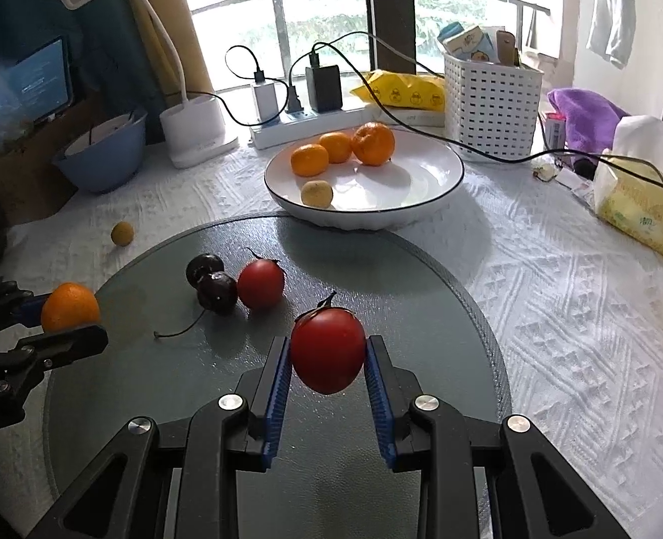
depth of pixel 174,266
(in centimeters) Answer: 22.9 cm
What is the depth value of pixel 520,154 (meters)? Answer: 0.286 m
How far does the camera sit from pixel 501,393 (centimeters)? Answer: 13.6 cm
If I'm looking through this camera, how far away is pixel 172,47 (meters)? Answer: 0.284 m
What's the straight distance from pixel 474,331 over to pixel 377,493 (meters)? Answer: 0.104 m
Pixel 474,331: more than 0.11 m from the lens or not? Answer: yes
